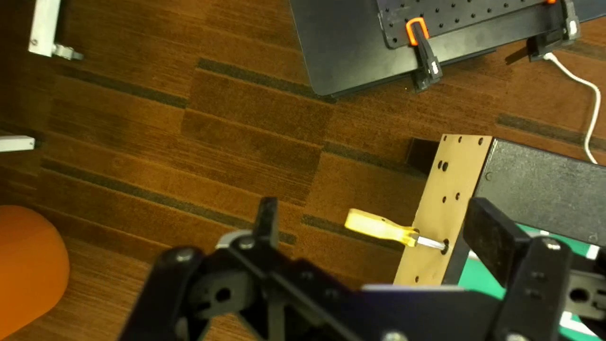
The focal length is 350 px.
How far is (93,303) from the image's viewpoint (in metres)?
1.821

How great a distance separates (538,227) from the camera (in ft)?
1.770

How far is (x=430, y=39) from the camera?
24.07 inches

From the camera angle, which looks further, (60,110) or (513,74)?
(60,110)

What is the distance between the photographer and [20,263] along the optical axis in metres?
1.596

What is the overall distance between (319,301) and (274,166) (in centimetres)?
150.0

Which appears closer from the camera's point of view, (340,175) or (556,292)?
(556,292)

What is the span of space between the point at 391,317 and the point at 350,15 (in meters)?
0.634

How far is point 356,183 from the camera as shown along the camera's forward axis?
1529mm

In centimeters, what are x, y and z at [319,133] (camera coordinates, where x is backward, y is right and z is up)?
(-153.0, 6.0, 16.7)

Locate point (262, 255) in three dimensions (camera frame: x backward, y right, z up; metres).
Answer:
(-0.109, -0.014, -0.026)

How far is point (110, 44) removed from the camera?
162.7 centimetres

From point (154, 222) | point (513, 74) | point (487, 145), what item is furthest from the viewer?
point (154, 222)

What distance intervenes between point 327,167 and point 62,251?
4.821 feet

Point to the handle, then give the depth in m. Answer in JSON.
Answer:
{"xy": [378, 227], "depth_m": 0.595}

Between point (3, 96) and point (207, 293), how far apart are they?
2.236 meters

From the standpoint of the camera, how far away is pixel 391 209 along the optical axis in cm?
150.9

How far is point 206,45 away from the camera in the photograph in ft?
5.104
